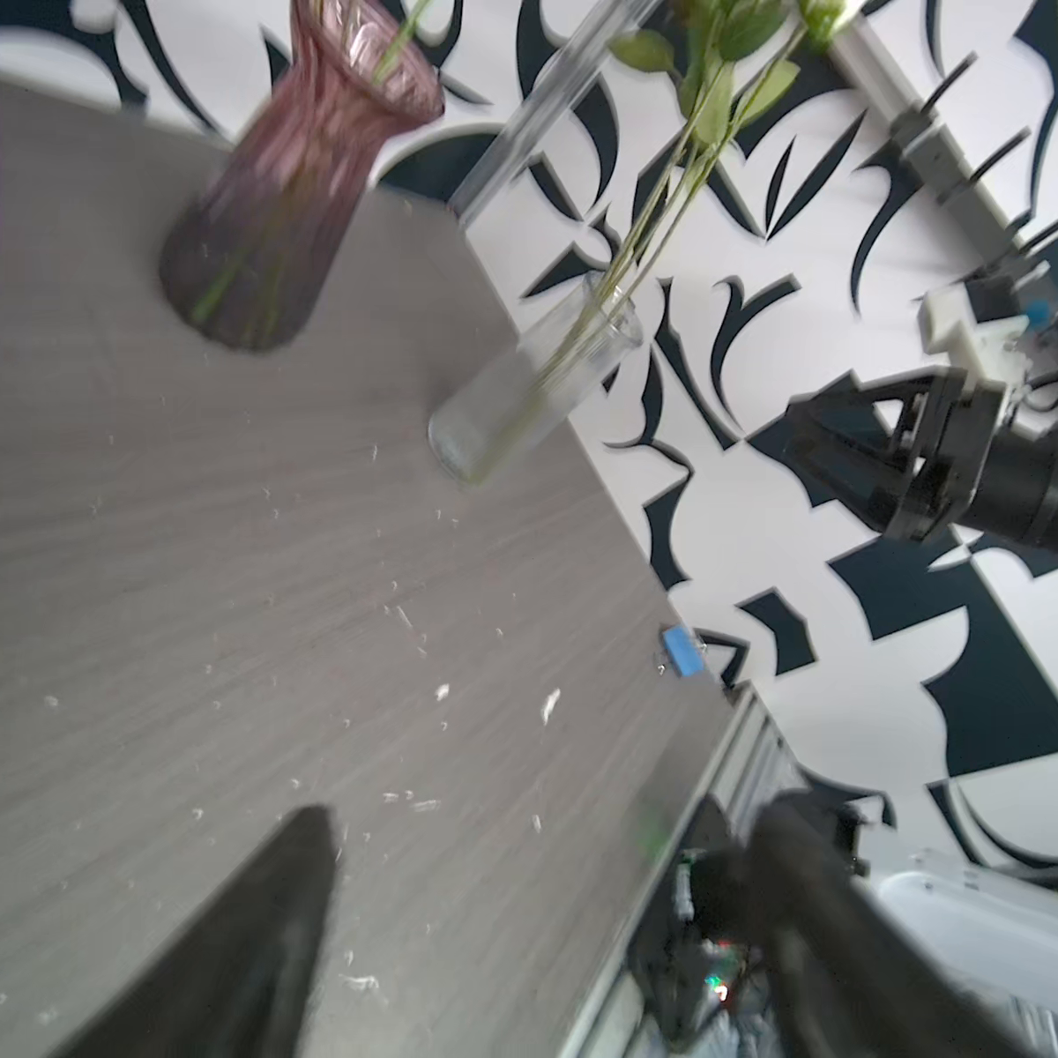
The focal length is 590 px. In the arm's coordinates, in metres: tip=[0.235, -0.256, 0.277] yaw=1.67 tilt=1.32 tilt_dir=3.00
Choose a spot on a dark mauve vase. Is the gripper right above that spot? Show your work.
Dark mauve vase: pixel (256, 240)
Going straight down, the gripper lands at: (78, 1008)
Gap right in the image: about -0.086 m (measured parallel to the ground, though from here the point appears right of the landing spot)
Gap up in the image: about 0.357 m
Image right, in the arm's axes = (cos(yaw), sin(yaw)) = (cos(1.67), sin(1.67)) = (-0.099, 0.995)
Image up, in the arm's axes = (-sin(yaw), cos(yaw)) = (-0.995, -0.099)
Move = gap right * image right + gap up * image up = -0.086 * (-0.099, 0.995) + 0.357 * (-0.995, -0.099) = (-0.347, -0.121) m
New position = tip + move = (0.235, -0.256) + (-0.347, -0.121) = (-0.112, -0.377) m
Length of the move = sqrt((-0.347)^2 + (-0.121)^2) = 0.367 m
Lined up (within 0.02 m)? 0.367 >= 0.02, so no
